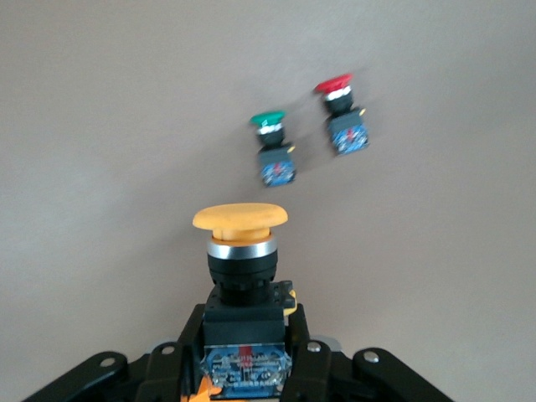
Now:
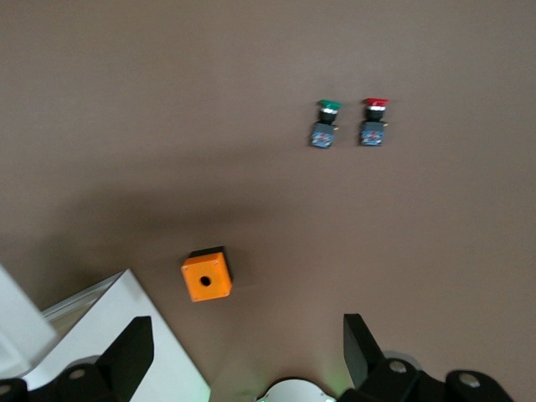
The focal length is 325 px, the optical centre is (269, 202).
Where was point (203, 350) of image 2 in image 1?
out of view
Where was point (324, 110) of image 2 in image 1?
[262, 130]
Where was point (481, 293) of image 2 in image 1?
out of view
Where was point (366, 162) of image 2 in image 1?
[358, 174]
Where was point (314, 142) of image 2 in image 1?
[269, 182]
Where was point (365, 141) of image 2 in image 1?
[343, 149]
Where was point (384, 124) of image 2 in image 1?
[360, 111]
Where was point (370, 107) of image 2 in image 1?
[328, 96]
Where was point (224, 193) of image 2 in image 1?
[184, 291]
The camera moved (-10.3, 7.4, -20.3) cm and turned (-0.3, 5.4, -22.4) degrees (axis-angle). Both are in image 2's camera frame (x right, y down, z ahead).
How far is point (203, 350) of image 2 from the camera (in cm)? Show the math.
Same point in image 1: out of view, so can't triangulate
Depth by eye ≈ 73.0 cm
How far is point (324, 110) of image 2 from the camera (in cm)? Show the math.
Same point in image 1: (262, 130)
Lens distortion: small
Corrected for the turn = (262, 130) rotated by (0.3, -5.4, 22.4) degrees = (260, 125)
Shift in x = 260 − 324 = -64 px
Pixels from centre = 260 − 269 = -9 px
Depth = (focal length × move right − pixels from centre × move ahead) ÷ shift = (325 × (-10.3) − (-9) × (-20.3)) ÷ (-64) = (-3347.5 − 182.7) ÷ (-64) = -3530.2 ÷ (-64) = 55.2 cm
